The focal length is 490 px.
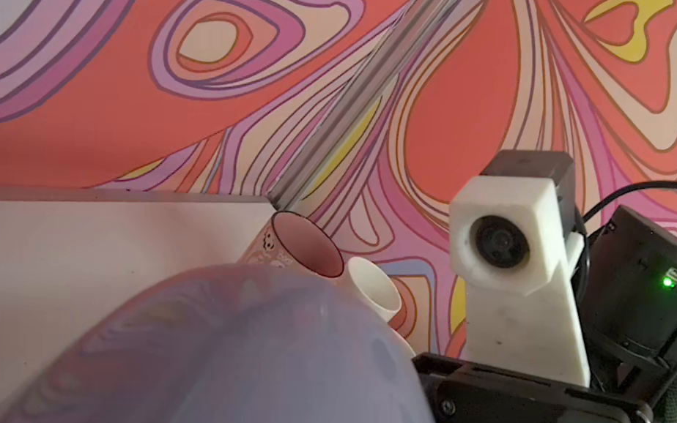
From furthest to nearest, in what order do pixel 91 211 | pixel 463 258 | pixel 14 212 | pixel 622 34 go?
pixel 622 34 → pixel 91 211 → pixel 14 212 → pixel 463 258

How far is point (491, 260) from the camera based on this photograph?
6.36 inches

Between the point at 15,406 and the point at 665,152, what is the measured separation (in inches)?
27.24

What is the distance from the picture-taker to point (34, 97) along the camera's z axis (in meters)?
0.505

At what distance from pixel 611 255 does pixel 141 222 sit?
1.643 feet

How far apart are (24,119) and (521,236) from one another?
1.611ft

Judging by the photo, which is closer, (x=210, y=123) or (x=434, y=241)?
(x=210, y=123)

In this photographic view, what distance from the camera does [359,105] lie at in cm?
79.4

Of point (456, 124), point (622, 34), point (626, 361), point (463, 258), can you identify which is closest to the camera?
point (463, 258)

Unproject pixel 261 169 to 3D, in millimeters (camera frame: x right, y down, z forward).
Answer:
(-104, -54, 791)

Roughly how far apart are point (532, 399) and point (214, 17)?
507 mm

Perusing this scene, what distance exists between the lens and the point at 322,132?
81.4 cm

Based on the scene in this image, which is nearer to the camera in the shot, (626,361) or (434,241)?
(626,361)

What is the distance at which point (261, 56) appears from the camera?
2.105ft

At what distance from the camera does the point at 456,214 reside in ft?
0.532

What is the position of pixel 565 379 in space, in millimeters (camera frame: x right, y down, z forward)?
(89, 61, 172)

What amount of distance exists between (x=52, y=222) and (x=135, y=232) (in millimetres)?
75

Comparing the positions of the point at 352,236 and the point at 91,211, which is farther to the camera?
the point at 352,236

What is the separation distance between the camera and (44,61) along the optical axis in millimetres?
491

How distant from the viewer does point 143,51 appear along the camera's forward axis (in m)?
0.541

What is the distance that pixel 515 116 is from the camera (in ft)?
2.233

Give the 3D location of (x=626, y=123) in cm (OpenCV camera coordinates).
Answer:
(38.2, -11.2, 60.1)

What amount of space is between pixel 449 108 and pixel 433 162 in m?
0.078
